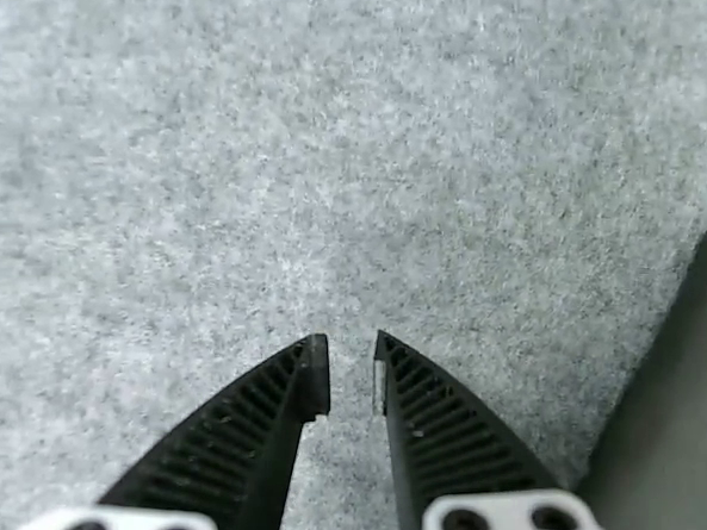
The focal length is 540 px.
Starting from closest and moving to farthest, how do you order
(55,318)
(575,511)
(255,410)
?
(575,511)
(255,410)
(55,318)

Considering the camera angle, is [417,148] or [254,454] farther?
[417,148]

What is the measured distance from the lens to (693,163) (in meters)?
0.154

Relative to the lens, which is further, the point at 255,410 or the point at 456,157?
the point at 456,157

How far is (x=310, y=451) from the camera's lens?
6.15 inches

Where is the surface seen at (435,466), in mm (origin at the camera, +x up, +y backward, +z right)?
(-32, -87, 13)

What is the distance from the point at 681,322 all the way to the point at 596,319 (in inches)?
0.93

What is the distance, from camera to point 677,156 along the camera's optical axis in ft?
0.506

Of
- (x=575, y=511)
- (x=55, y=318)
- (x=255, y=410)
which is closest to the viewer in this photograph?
(x=575, y=511)

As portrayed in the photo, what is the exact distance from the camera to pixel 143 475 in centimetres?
8.5

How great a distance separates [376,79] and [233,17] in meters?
0.040

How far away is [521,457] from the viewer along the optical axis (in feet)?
0.292

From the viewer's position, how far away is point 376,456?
158 mm

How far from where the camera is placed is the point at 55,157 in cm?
14.1

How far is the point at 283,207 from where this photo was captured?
0.485ft

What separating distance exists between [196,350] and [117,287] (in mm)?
27

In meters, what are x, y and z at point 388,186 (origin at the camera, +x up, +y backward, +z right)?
(0.022, -0.150, 0.010)

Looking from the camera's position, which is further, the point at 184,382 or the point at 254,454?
the point at 184,382

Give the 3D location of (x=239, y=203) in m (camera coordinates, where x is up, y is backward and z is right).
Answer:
(0.017, -0.147, -0.031)

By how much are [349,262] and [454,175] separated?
38mm

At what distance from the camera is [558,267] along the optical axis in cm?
15.7
